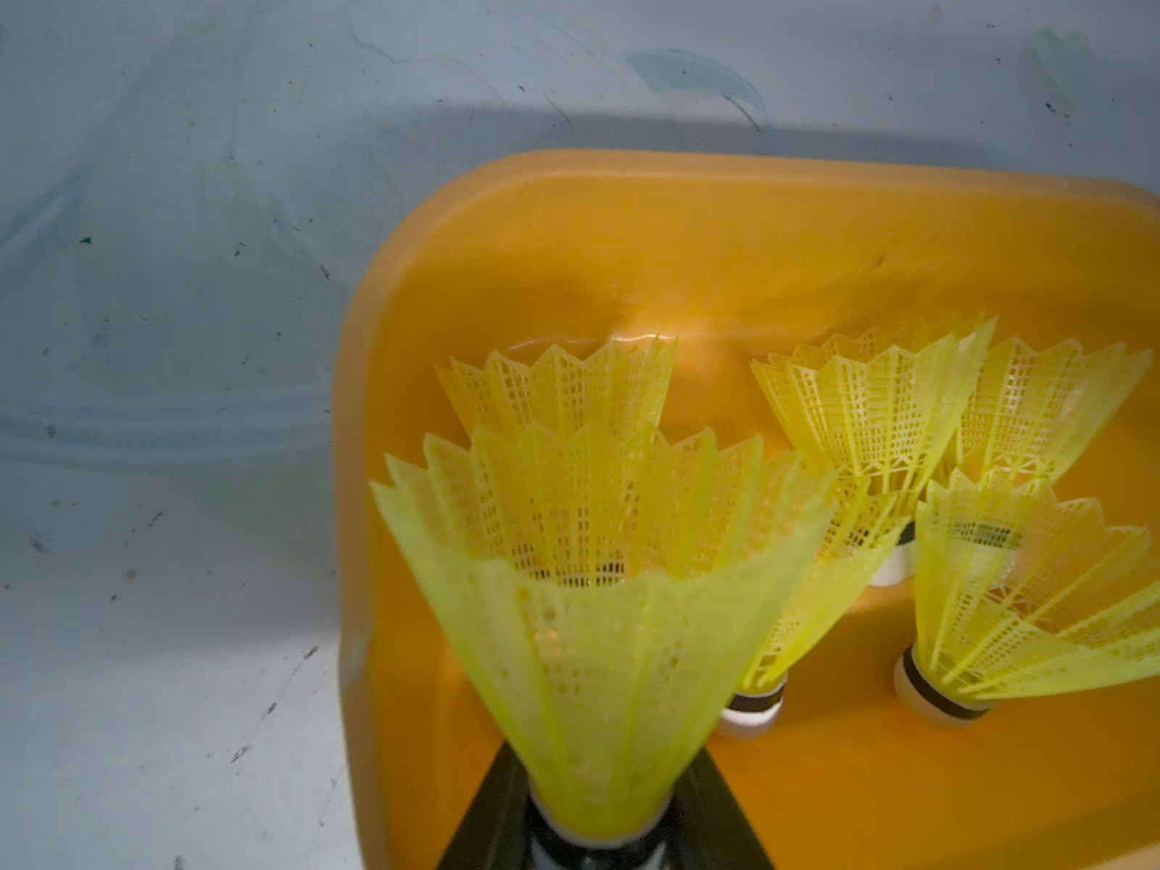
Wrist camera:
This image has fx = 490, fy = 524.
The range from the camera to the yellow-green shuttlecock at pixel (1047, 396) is 14 cm.
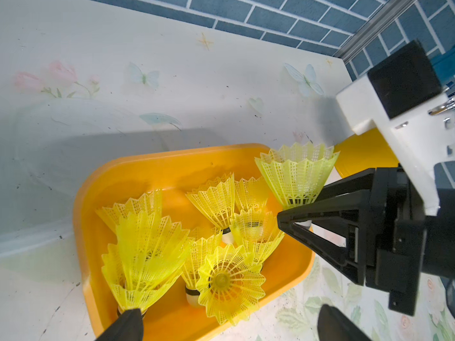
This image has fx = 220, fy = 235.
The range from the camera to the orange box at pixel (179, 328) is 20 cm.
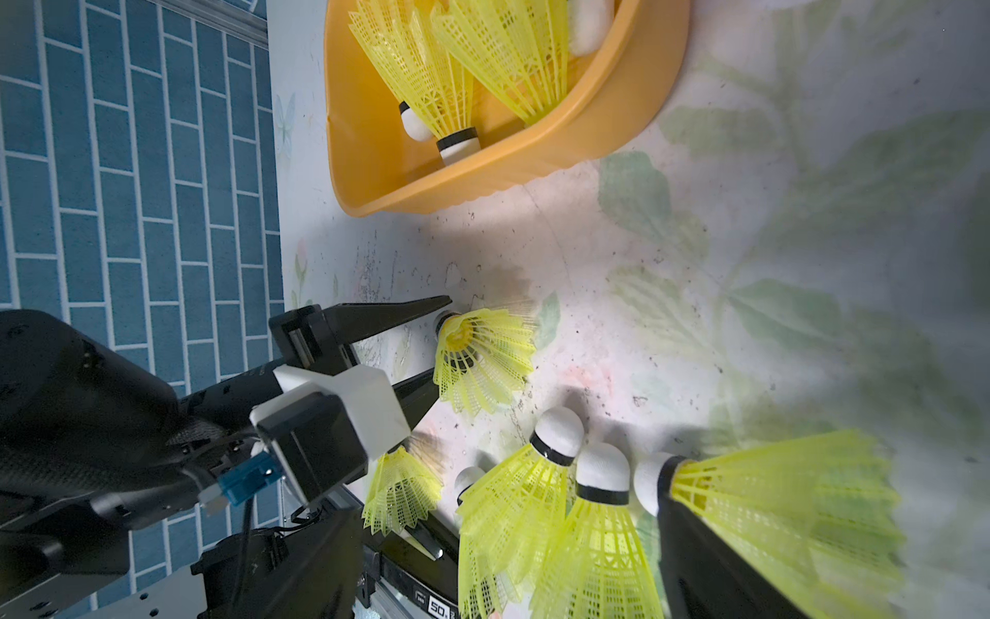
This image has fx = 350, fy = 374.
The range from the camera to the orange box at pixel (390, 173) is 29 cm.
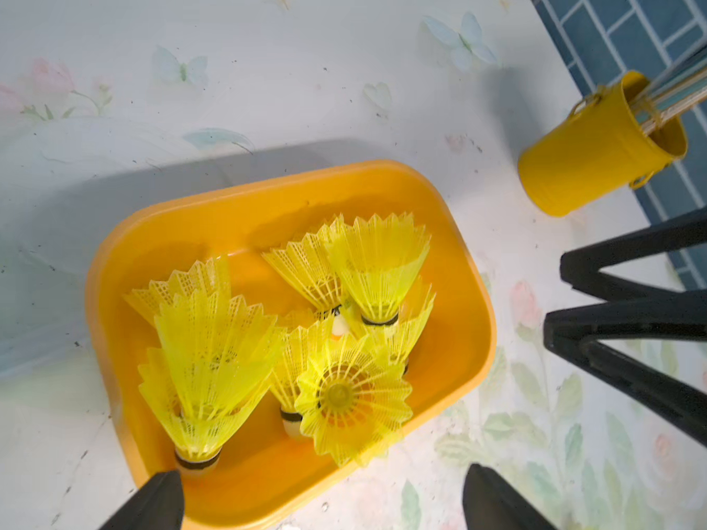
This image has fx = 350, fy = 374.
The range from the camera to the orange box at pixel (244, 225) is 24 cm.
